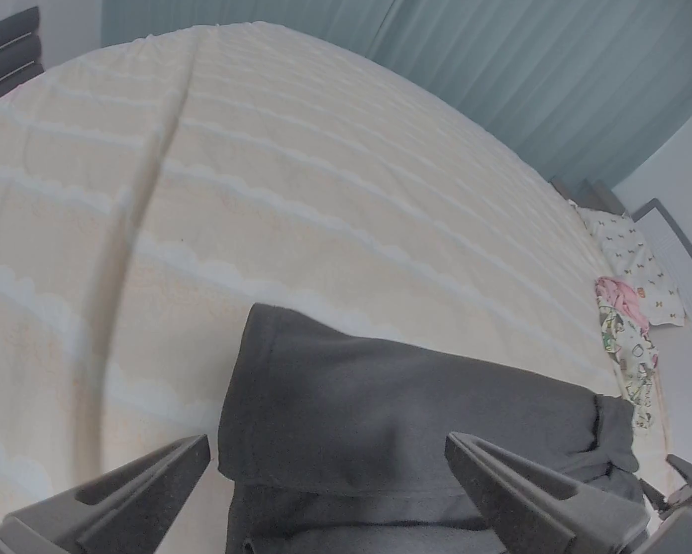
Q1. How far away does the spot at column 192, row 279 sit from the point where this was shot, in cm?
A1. 13.0 cm

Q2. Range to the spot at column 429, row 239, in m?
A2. 0.252 m

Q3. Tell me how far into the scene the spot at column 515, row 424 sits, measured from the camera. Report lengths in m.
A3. 0.164 m

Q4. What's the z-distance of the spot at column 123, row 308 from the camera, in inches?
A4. 4.1 in

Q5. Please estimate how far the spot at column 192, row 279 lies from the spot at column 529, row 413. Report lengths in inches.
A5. 10.8 in

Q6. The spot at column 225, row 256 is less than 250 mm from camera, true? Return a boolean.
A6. true

